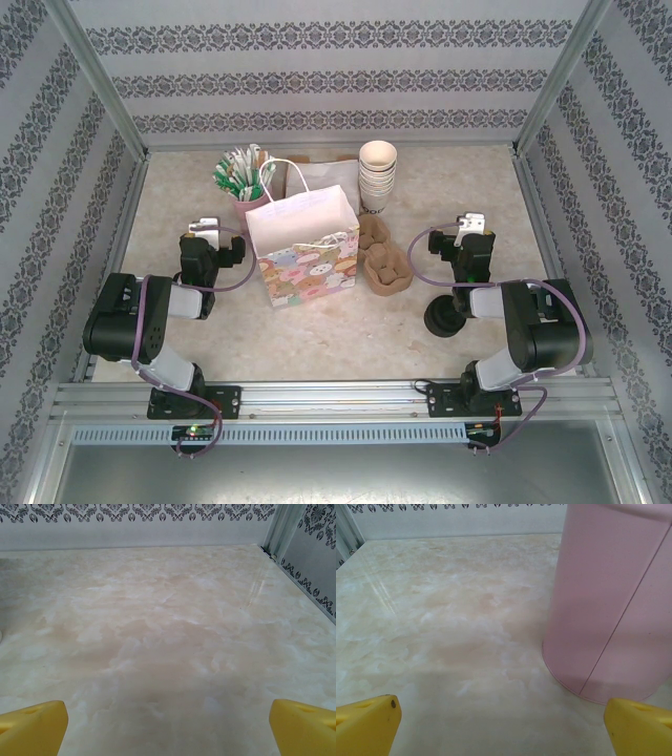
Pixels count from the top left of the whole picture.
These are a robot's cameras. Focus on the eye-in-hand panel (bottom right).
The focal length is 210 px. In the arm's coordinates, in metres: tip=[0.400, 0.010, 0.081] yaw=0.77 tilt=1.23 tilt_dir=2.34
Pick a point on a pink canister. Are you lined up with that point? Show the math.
Pink canister: at (609, 609)
Where the gripper would land if it went straight down: (502, 750)
Error right in the image ≈ 0.054 m
Error up in the image ≈ 0.040 m
Image right, in the arm's axes = (cos(yaw), sin(yaw)) = (cos(0.77), sin(0.77)) = (0.718, 0.696)
Image up, in the arm's axes = (-sin(yaw), cos(yaw)) = (-0.696, 0.718)
Move = error right × image right + error up × image up = 0.054 × (0.718, 0.696) + 0.040 × (-0.696, 0.718) = (0.011, 0.066) m
Goal = tip + move = (0.400, 0.010) + (0.011, 0.066) = (0.411, 0.076) m
Length of the move = √(0.011² + 0.066²) = 0.067 m
Lined up (within 0.02 m)? 0.067 ≥ 0.02, so no
